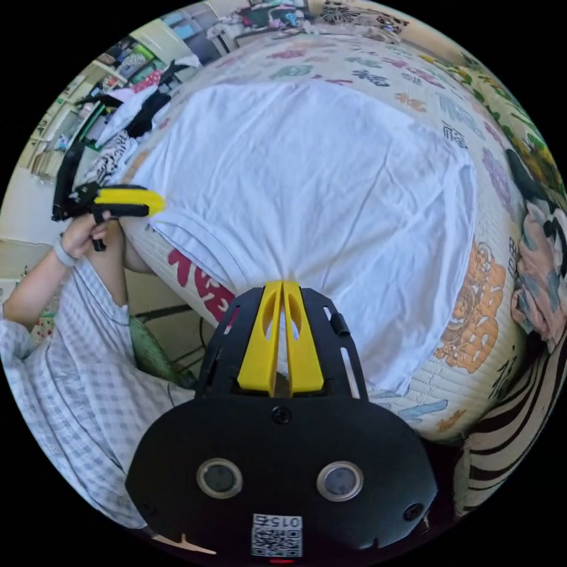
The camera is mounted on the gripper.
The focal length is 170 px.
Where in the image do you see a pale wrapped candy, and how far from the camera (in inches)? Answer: not found
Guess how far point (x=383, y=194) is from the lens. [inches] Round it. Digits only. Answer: 6
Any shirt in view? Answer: yes
